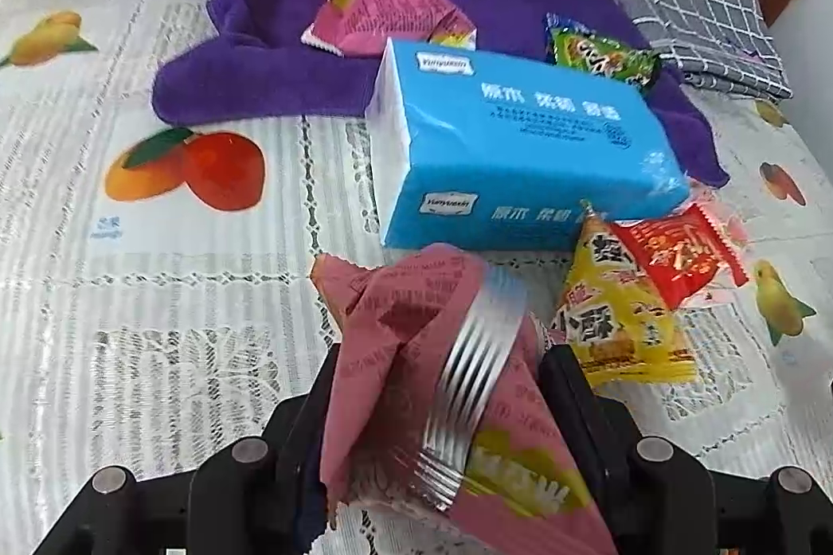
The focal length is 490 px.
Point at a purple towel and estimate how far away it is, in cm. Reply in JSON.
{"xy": [257, 68], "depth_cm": 22.4}
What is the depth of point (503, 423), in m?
0.075
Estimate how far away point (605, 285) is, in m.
0.194
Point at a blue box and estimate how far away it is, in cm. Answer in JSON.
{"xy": [491, 151], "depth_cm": 19.7}
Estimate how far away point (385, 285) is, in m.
0.091
